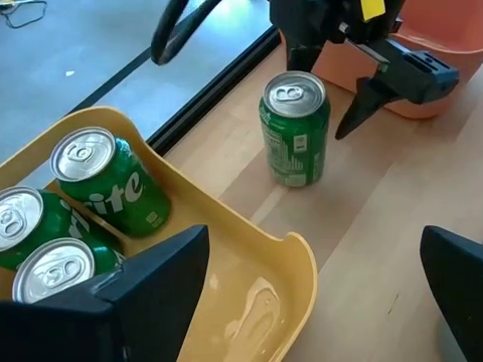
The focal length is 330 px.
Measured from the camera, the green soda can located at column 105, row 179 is 264 mm away.
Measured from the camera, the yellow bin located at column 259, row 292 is 319 mm away.
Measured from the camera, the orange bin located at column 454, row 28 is 446 mm away.
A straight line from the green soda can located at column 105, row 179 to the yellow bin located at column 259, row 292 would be 174 mm long.
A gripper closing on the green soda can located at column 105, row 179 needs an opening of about 60 mm.
